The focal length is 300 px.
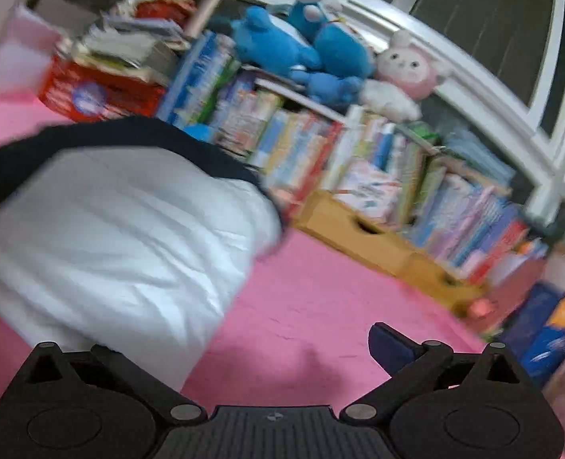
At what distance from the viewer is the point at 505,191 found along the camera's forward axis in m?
0.600

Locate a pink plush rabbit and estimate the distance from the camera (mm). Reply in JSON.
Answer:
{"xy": [408, 66], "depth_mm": 577}

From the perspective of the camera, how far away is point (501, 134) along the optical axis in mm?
682

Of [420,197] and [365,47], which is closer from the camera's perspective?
[365,47]

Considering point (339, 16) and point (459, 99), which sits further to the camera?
point (459, 99)

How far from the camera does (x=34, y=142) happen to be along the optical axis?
15.3 centimetres

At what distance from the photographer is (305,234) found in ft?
1.865

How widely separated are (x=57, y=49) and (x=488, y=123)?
3.788ft

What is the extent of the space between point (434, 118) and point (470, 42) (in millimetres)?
333

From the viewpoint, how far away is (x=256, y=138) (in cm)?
58.8

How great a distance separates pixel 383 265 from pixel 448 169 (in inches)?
10.79

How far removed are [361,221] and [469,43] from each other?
0.716 meters

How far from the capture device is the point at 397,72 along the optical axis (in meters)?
0.587

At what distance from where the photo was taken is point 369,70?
0.565 m

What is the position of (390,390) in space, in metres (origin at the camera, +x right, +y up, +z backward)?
(0.027, -0.039, -0.062)

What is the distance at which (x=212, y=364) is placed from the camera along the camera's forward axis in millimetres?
149

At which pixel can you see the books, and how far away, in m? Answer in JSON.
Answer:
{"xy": [308, 151], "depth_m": 0.590}

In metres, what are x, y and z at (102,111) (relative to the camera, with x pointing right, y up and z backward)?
(-0.376, 0.259, -0.515)

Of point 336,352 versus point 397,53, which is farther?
point 397,53

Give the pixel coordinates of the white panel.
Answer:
(109, 242)
